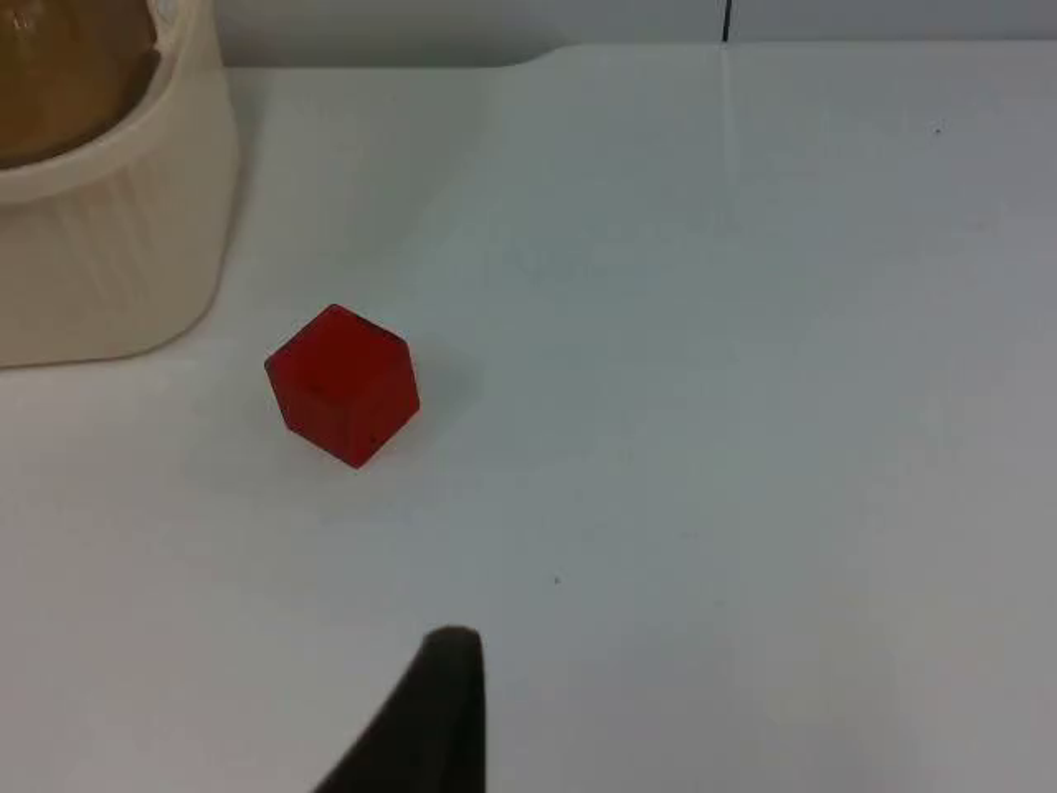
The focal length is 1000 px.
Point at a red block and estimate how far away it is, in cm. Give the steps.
Pixel: (342, 375)
Opposite edges: (298, 334), (393, 433)
Apparent size = √((393 − 298)² + (433 − 334)²) = 137 px
Physical size ≈ 6.6 cm
Distance = focal length × physical size ÷ apparent size = 1000 × 6.6 ÷ 137 = 48.2 cm
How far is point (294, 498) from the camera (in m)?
0.483
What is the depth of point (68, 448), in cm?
51.0
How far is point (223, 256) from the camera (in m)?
0.581
